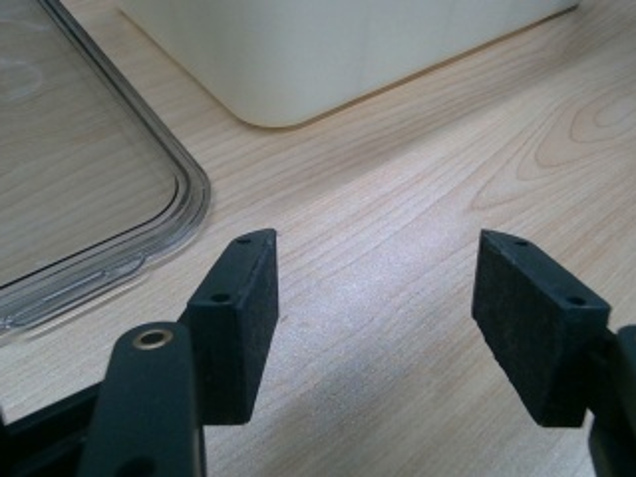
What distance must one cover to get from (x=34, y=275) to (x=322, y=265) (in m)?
0.094

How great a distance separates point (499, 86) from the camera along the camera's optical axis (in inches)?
9.11

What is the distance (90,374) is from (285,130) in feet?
0.419

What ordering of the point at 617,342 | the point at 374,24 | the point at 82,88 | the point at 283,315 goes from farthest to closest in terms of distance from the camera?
the point at 82,88 → the point at 374,24 → the point at 283,315 → the point at 617,342

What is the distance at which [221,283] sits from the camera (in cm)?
7.7

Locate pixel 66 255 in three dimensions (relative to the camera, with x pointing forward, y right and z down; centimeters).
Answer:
(15.3, -8.7, 0.6)

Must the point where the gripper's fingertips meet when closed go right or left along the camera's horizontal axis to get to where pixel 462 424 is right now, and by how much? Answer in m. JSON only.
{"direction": "right", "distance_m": 0.026}

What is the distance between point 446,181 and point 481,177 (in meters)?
0.017

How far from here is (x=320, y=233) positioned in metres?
0.163

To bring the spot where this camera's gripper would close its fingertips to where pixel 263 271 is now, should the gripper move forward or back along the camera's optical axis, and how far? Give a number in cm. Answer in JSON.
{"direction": "back", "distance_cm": 2.6}

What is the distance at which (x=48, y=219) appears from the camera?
163 millimetres

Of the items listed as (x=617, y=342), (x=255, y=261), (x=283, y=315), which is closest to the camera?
(x=617, y=342)

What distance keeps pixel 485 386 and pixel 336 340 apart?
4.7 centimetres

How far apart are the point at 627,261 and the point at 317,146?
0.435ft

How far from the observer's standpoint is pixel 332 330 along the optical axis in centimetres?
13.7

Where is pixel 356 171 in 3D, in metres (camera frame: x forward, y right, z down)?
(0.185, 0.017, -0.029)

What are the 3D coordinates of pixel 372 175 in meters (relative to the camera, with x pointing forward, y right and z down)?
(0.183, 0.023, -0.027)

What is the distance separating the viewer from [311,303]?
0.143m

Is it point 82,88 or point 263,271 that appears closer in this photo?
point 263,271

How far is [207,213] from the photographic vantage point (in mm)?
168

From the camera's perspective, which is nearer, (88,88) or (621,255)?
(621,255)

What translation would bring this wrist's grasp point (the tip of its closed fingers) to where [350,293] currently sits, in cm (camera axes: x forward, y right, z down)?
(3.3, -0.3, 1.1)

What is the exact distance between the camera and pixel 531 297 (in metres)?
0.076

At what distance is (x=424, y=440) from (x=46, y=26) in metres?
0.295

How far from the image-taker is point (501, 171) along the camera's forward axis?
0.612 ft

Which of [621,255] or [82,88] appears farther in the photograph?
[82,88]

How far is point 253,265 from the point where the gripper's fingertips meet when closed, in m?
0.039
